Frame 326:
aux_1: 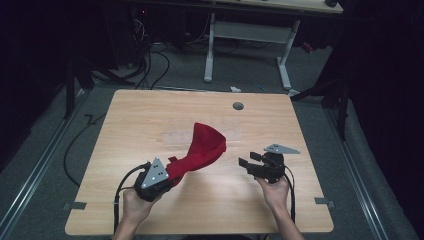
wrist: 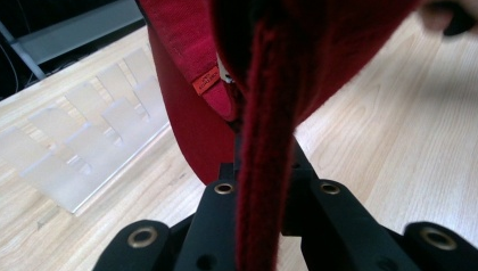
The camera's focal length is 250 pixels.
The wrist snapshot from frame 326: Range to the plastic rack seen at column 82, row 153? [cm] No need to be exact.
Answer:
About 22cm
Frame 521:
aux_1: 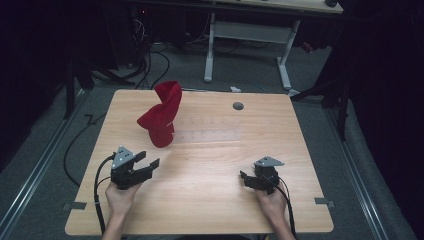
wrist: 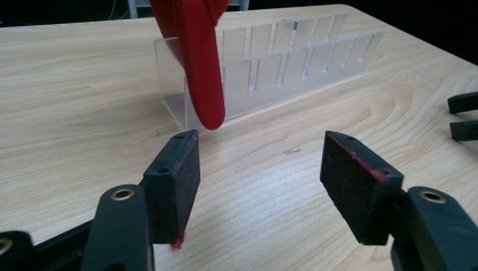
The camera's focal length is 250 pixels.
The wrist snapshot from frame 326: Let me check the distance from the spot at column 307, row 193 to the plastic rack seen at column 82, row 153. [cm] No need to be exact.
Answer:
About 22cm
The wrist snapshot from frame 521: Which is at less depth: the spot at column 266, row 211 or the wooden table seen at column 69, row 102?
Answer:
The spot at column 266, row 211
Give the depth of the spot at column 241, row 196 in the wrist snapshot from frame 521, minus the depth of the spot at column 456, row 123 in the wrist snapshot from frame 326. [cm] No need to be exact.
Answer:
-5cm
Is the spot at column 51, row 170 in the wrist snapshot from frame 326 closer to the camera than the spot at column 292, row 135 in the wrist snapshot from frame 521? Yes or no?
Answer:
Yes
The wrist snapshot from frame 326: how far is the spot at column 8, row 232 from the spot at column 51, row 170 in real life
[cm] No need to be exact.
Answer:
About 8cm
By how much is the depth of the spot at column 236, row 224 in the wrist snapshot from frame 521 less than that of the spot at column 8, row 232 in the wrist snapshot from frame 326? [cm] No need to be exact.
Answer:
4cm
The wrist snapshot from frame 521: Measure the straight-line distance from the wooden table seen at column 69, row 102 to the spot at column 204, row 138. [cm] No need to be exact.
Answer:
About 15cm
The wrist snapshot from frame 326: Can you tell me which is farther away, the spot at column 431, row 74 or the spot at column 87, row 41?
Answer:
The spot at column 87, row 41
